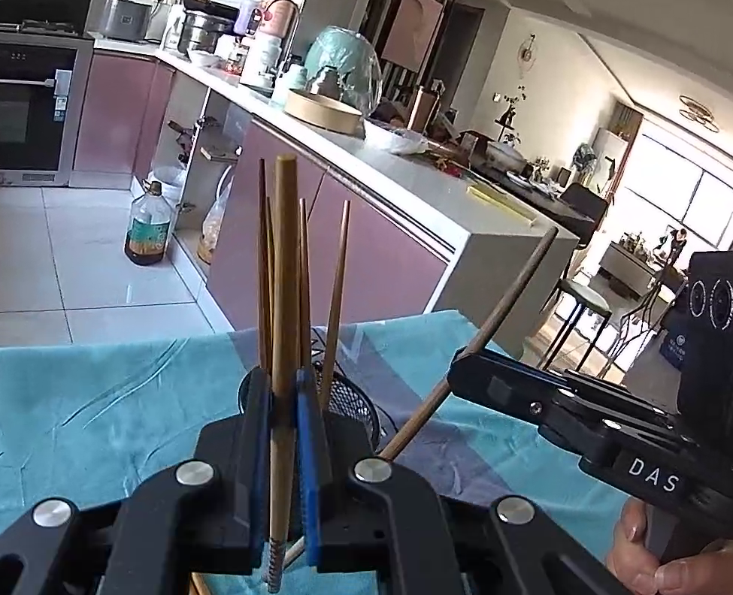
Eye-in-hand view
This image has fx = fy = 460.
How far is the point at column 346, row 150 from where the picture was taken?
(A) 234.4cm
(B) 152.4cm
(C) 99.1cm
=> C
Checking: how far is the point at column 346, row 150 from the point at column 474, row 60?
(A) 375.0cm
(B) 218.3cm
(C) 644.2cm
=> A
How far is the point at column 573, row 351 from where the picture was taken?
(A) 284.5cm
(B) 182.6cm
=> A
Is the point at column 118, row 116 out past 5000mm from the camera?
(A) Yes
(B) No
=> B
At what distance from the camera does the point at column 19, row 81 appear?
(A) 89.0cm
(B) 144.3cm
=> B
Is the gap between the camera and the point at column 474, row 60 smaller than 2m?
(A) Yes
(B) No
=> B
